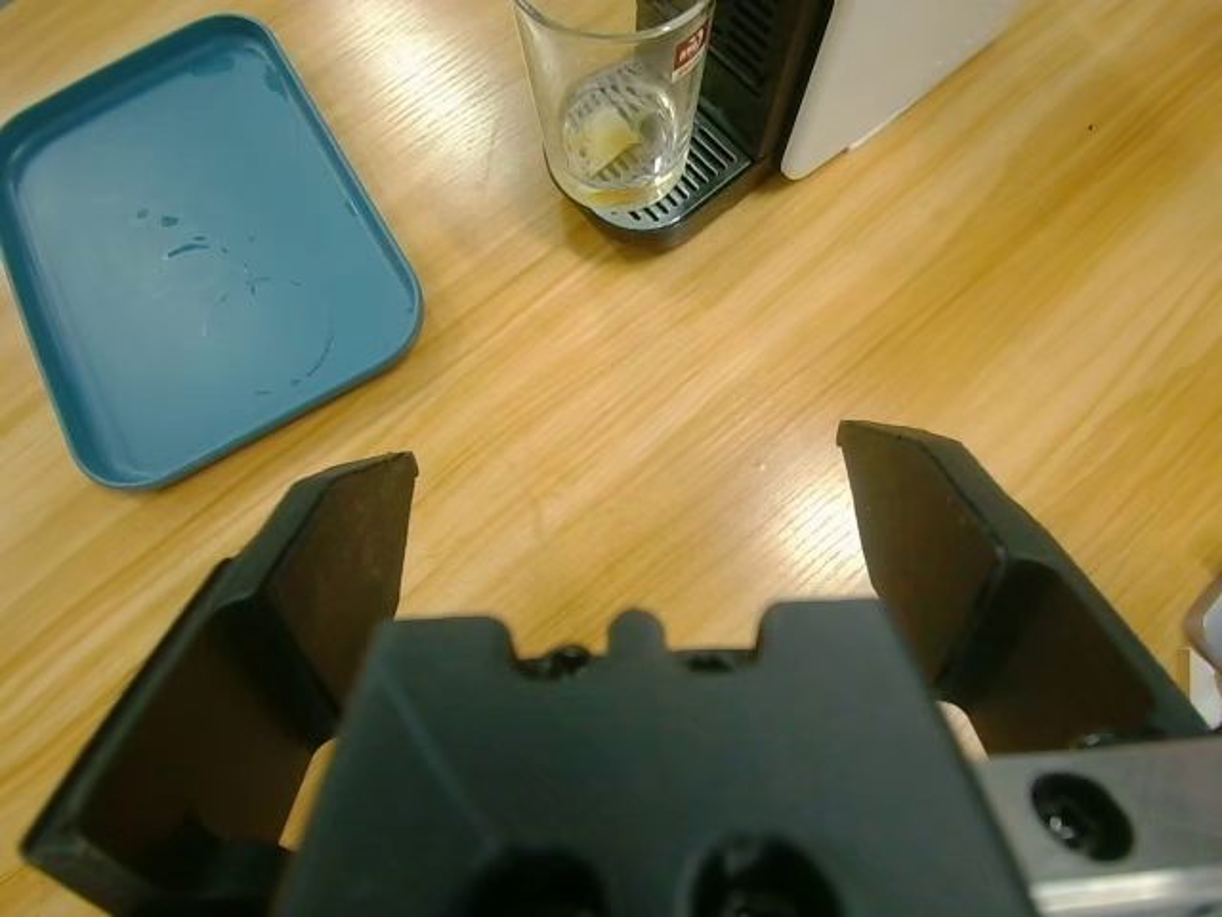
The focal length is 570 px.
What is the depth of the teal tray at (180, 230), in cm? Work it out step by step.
True size ~ 17.3 cm
Edges: (29, 334), (348, 162)
Size in pixels = sqrt((348 - 29)**2 + (334 - 162)**2) = 362 px
Depth = focal length * true size / size in pixels = 570 * 17.3 / 362 = 27.2 cm
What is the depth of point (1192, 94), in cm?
31.2
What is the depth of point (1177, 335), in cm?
27.7
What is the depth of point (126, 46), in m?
0.308
